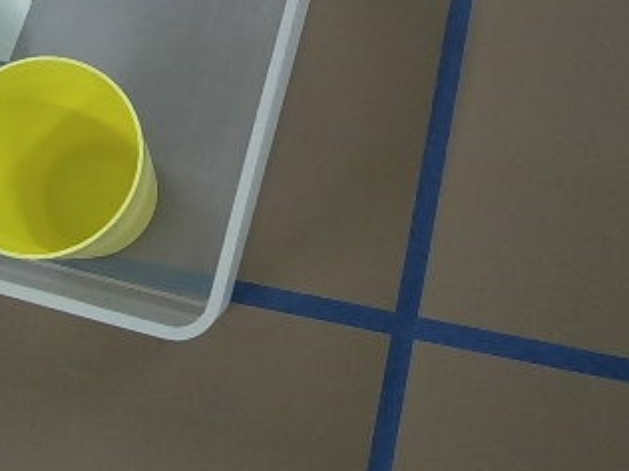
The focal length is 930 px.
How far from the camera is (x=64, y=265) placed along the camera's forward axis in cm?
41.9

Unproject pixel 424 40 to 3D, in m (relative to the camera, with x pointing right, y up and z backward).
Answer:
(0.051, 0.091, -0.428)

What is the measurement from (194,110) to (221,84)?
1.8 centimetres

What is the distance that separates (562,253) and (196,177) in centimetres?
16.6

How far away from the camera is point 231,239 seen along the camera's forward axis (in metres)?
0.32

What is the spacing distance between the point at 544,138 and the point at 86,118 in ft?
0.67

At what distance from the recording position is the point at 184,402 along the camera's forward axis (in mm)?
406

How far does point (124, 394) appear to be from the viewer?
0.41 m

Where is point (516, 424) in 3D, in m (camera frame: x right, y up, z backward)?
(0.085, -0.080, -0.404)

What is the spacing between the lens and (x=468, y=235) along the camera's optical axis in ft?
1.36

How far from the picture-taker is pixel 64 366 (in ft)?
1.34

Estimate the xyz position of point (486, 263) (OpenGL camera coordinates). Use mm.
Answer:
(75, -12, -413)

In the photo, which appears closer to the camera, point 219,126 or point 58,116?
point 58,116

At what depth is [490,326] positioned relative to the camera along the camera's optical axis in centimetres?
41.0

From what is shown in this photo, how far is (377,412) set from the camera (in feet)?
1.33

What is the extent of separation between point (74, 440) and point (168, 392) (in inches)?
1.78

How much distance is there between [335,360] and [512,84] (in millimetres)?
149

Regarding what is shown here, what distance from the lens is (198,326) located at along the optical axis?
1.027 ft

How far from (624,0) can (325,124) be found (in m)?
0.15
